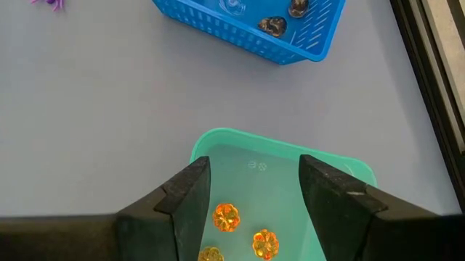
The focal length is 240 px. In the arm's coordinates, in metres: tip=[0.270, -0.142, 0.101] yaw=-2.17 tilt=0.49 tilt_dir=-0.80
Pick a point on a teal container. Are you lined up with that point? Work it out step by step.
Teal container: pixel (254, 160)
Going straight down, the gripper lands at: (231, 166)
Gap right in the picture ≈ 0.021 m
Gap up in the picture ≈ 0.005 m
Picture right, in the arm's axes = (cos(yaw), sin(yaw)) = (cos(-2.17), sin(-2.17)) = (-0.564, -0.826)
Picture up, in the arm's axes = (-sin(yaw), cos(yaw)) = (0.826, -0.564)
Move = gap right · picture right + gap up · picture up = 0.021 · (-0.564, -0.826) + 0.005 · (0.826, -0.564) = (-0.008, -0.020) m
Goal = tip + move = (0.270, -0.142) + (-0.008, -0.020) = (0.262, -0.162) m
Distance to move = √((-0.008)² + (-0.020)²) = 0.022 m
Lined up (within 0.02 m)? 0.022 ≥ 0.02, so no
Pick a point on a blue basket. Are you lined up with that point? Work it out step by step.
Blue basket: pixel (227, 18)
Going straight down, the gripper lands at: (231, 166)
Gap right in the picture ≈ -0.010 m
Gap up in the picture ≈ 0.103 m
Picture right, in the arm's axes = (cos(yaw), sin(yaw)) = (cos(-2.17), sin(-2.17)) = (-0.564, -0.826)
Picture up, in the arm's axes = (-sin(yaw), cos(yaw)) = (0.826, -0.564)
Move = gap right · picture right + gap up · picture up = -0.010 · (-0.564, -0.826) + 0.103 · (0.826, -0.564) = (0.091, -0.050) m
Goal = tip + move = (0.270, -0.142) + (0.091, -0.050) = (0.361, -0.192) m
Distance to move = √(0.091² + (-0.050)²) = 0.104 m
Lined up (within 0.02 m)? 0.104 ≥ 0.02, so no
